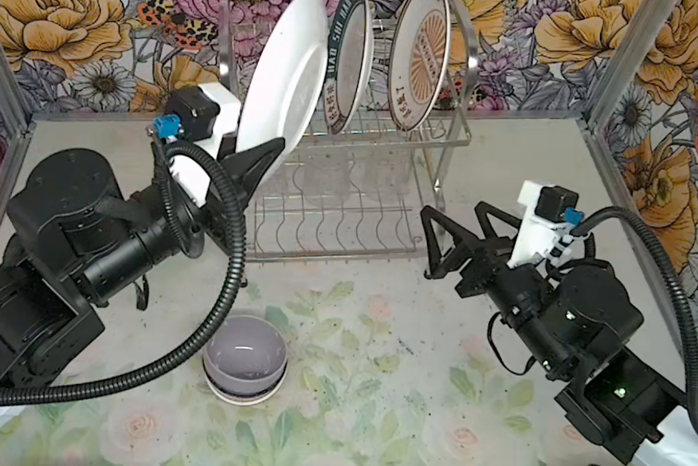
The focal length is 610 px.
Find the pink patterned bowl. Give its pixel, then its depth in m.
(231, 399), 0.807 m
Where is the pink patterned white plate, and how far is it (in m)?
(416, 52), 0.863 m
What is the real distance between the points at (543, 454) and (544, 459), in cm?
0.6
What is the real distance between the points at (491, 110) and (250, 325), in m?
0.749
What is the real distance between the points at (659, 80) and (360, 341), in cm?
71.6
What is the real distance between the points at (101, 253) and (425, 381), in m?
0.628
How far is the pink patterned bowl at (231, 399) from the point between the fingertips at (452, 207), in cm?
38.6
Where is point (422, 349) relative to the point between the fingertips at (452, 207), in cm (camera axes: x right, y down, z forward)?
1.2, 22.9, 21.2
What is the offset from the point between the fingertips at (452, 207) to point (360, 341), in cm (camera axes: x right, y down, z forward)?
-8.1, 21.8, 22.1
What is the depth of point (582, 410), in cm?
55.0
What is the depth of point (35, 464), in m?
0.820
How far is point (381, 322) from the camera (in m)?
0.953
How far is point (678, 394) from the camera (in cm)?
53.9
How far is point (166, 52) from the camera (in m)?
1.171
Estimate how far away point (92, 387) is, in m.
0.372
